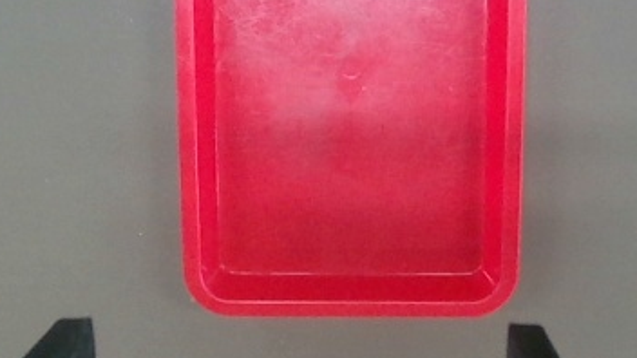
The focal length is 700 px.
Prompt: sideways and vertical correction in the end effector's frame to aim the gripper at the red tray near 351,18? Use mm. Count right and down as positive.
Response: [13, -65]

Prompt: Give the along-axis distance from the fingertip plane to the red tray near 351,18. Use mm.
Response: 402

